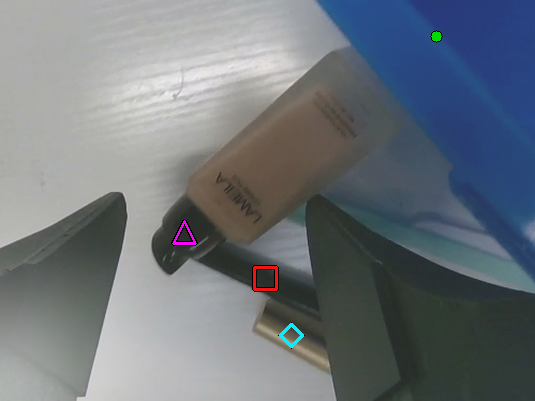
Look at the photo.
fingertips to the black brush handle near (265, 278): 4.6 cm
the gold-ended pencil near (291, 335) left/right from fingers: right 3.1 cm
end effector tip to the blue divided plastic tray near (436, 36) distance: 9.6 cm
